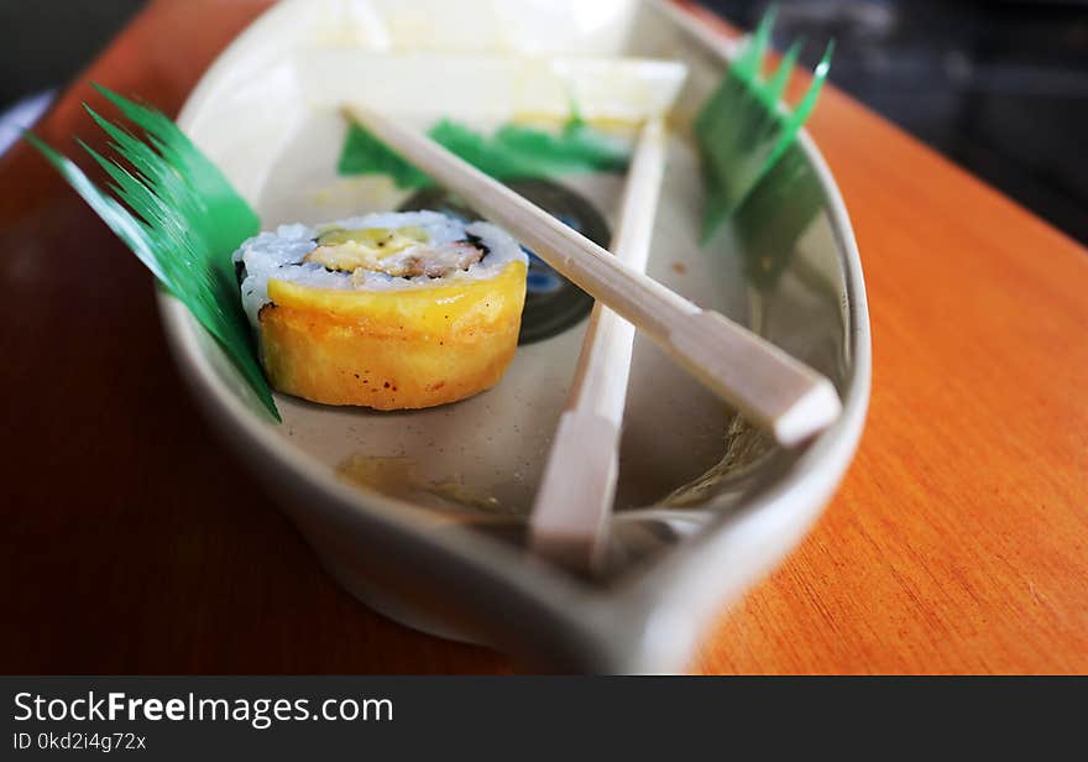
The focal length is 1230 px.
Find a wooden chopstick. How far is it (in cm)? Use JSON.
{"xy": [641, 298], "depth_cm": 19.9}
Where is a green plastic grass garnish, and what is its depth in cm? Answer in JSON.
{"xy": [173, 222], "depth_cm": 21.6}
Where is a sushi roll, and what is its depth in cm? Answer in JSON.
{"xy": [385, 308], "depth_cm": 21.3}
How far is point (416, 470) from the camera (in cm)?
21.1
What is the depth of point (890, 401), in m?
0.250
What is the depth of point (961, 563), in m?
0.213
